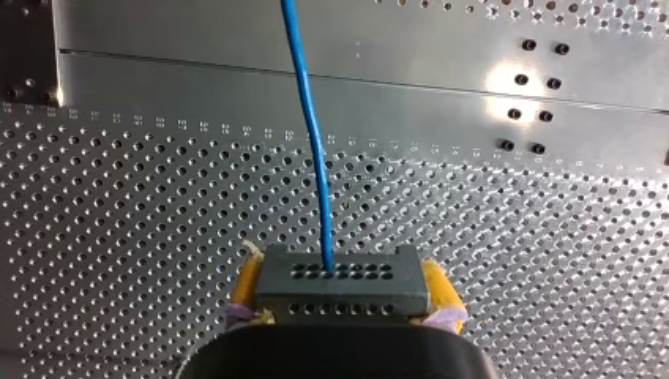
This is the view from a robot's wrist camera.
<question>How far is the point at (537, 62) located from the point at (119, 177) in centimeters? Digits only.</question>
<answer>40.3</answer>
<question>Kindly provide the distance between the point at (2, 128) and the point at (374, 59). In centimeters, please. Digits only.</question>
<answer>35.1</answer>
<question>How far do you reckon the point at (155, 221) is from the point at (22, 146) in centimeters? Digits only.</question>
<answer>13.9</answer>
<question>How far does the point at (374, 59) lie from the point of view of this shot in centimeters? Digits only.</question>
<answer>42.6</answer>
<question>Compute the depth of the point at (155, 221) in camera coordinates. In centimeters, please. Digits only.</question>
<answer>47.2</answer>
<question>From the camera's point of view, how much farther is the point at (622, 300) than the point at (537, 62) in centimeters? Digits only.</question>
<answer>7.6</answer>
